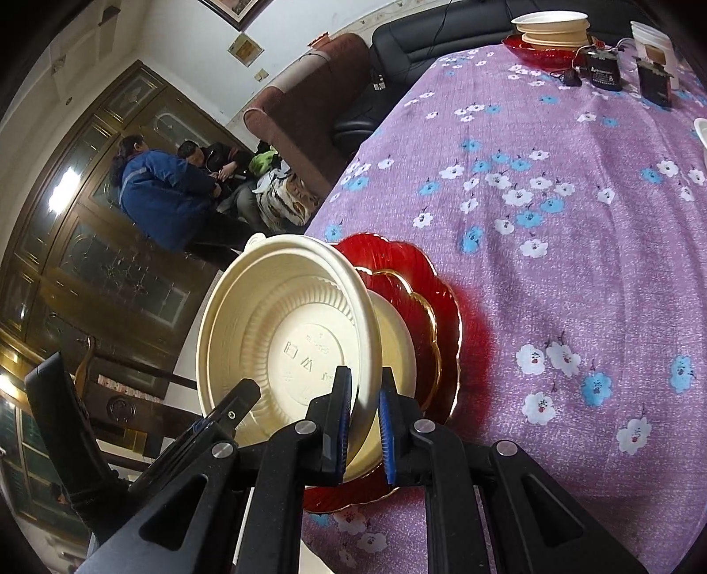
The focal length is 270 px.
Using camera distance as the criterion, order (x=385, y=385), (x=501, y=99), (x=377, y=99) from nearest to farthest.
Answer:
(x=385, y=385)
(x=501, y=99)
(x=377, y=99)

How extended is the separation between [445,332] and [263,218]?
200.8 centimetres

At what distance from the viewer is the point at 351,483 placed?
0.420 feet

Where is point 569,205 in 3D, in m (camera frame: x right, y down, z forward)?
(0.165, -0.078, 0.159)

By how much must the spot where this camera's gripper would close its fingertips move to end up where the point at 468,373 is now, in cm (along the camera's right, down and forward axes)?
(6.4, 0.6, 2.4)

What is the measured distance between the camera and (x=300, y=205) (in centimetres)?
153.6

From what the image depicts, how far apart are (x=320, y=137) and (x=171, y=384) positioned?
2833 mm

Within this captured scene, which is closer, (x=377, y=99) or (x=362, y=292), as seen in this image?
(x=362, y=292)

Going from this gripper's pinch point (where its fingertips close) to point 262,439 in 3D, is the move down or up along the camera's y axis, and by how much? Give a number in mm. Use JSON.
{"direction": "down", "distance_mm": 54}

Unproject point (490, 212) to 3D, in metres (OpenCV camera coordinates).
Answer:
(0.107, -0.076, 0.199)

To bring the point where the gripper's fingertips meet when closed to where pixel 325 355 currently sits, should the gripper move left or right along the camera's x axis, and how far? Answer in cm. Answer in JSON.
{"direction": "left", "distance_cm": 2.4}

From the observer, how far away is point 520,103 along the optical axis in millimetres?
233

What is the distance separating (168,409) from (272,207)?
1437 millimetres

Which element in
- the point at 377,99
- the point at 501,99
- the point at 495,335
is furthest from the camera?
the point at 377,99

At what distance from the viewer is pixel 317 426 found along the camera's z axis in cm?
7.8

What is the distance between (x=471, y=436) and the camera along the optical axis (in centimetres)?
13.2

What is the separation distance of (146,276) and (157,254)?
9.69 inches

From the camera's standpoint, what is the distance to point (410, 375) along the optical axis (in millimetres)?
129

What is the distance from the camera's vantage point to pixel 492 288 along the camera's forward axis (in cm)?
16.9

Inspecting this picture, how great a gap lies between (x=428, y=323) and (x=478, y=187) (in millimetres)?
148

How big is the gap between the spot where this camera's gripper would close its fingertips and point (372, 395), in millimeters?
27

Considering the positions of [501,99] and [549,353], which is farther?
[501,99]

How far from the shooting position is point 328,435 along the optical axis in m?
0.08

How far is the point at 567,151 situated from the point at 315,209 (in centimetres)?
149.5

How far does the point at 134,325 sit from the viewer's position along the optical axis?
2.03 metres

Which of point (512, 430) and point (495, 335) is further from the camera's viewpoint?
point (495, 335)

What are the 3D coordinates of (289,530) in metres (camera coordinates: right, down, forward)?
(-0.015, 0.048, 0.041)
